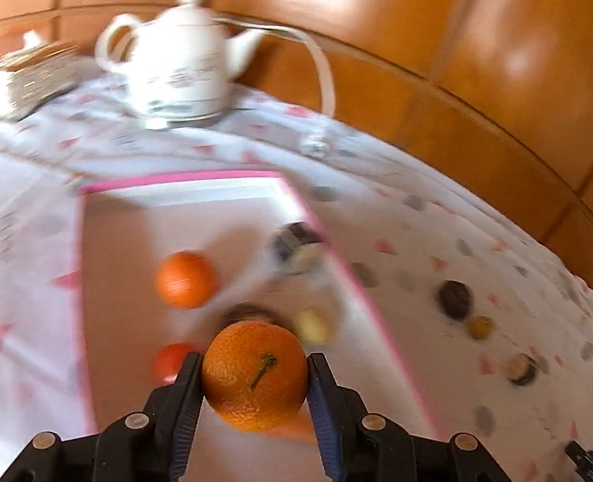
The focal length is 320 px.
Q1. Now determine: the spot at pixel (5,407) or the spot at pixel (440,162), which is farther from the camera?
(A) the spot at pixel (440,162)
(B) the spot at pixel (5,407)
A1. A

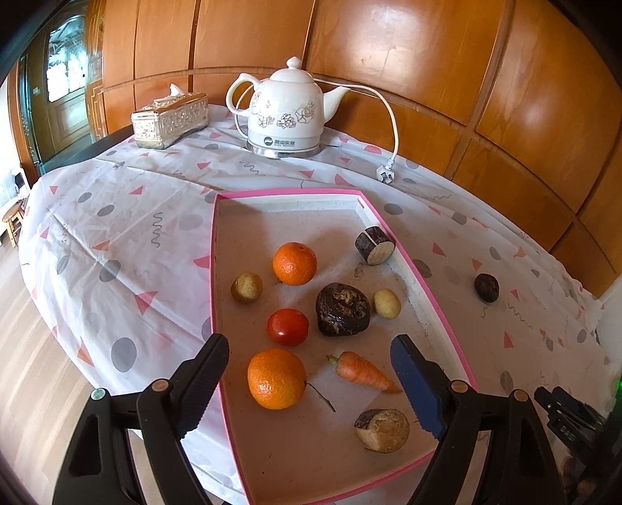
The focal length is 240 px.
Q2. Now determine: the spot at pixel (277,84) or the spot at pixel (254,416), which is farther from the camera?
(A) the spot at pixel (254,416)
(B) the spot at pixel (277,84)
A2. B

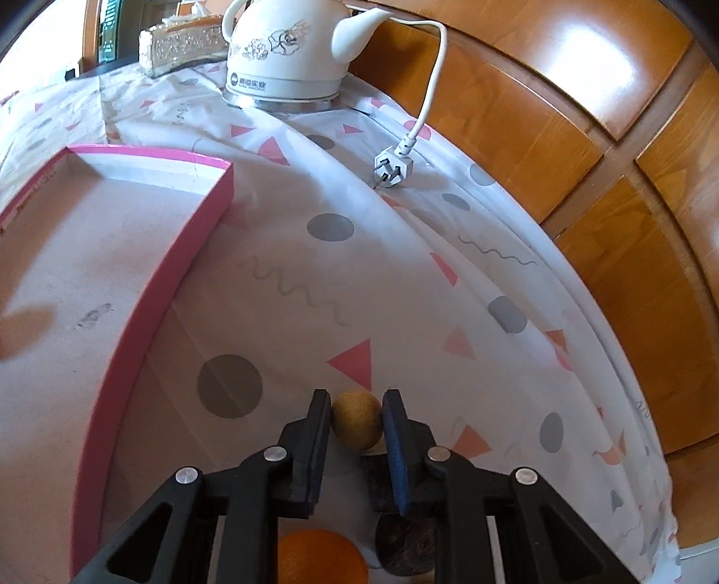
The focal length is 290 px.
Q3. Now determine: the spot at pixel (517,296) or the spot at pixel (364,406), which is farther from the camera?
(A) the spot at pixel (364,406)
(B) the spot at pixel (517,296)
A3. B

